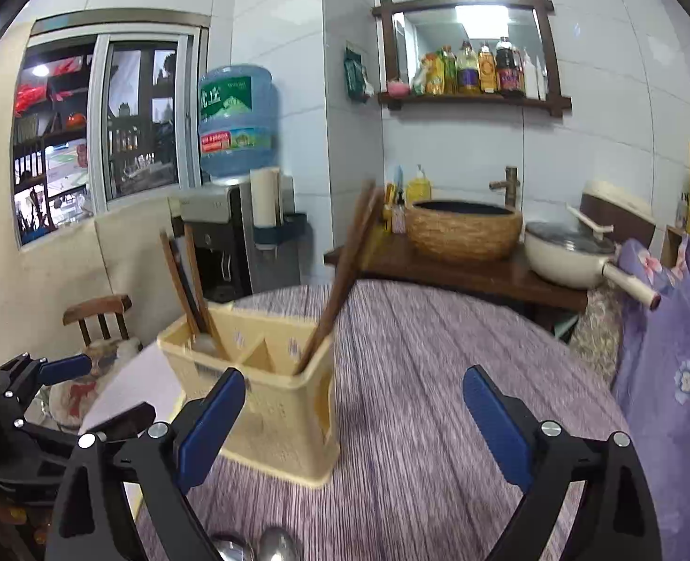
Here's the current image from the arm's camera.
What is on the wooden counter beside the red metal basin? The basin is brown and woven-looking, not red metal.
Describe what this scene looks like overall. A kitchen-like space has a table covered in streaky grey cloth, with a beige divided container holding chopsticks or similar sticks on it. Behind it are a water dispenser, a window, and a wooden counter with a basin and a lidded pan, below a mirrored shelf of bottles. Dark robot grippers with blue pads reach in from the lower edge.
Compute the depth of pixel 262,305 in camera coordinates. [cm] Just the number. 58.7
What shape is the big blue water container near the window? Roughly cylindrical
Estimate the camera's range to pixel 560,102. [cm] Just the number. 65.5
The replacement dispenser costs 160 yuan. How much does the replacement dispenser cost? It costs 160 yuan.
distance from camera to the holder at pixel 269,407, in cm? Just the number. 18.1
